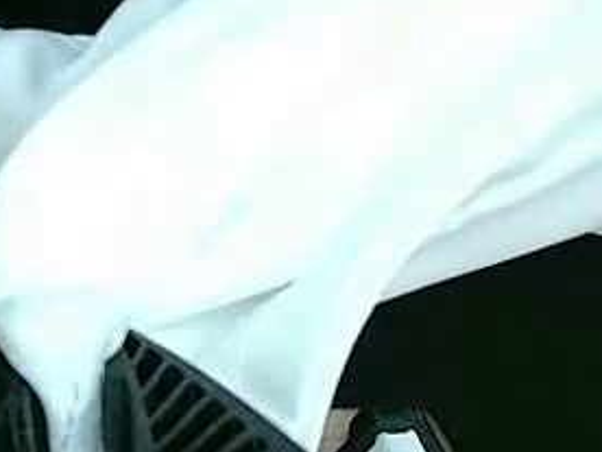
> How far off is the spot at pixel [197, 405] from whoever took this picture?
11.0 cm
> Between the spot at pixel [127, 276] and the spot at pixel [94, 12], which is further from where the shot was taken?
the spot at pixel [94, 12]
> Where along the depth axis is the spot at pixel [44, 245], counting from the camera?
13.5 cm
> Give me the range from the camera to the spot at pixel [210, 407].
10.9 cm
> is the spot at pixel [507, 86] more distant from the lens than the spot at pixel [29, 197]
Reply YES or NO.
YES
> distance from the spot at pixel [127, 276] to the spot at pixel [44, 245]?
1.4 cm
